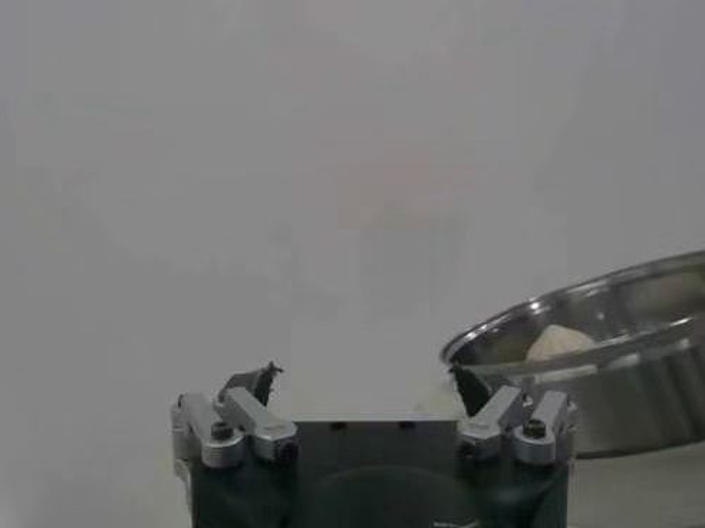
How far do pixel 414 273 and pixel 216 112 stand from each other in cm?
37.4

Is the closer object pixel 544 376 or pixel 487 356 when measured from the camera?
pixel 544 376

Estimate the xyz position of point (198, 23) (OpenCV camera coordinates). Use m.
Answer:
(-0.217, -0.339, 0.663)

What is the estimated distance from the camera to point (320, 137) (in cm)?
70.8

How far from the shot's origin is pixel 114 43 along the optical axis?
24.94 inches

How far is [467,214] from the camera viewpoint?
76.7 cm

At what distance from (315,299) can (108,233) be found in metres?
0.30

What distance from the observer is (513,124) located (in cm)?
79.7

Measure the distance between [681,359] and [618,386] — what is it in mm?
39

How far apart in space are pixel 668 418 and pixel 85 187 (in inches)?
26.54

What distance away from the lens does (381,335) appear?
28.09 inches

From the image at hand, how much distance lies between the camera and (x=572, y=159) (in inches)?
32.02

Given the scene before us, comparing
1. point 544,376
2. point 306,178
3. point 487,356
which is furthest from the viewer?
point 306,178

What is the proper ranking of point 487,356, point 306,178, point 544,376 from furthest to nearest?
point 306,178 → point 487,356 → point 544,376

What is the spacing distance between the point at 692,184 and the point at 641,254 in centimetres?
16.6

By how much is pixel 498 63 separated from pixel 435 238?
0.32 m

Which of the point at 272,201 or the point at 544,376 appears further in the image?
the point at 272,201

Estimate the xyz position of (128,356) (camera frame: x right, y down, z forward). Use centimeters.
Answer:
(-30.7, 12.7, 63.4)

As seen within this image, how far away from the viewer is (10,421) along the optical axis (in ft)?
1.99

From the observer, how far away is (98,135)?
62.7cm

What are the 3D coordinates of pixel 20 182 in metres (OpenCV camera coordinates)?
(-0.438, -0.107, 0.607)

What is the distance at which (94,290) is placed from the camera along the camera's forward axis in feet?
2.05
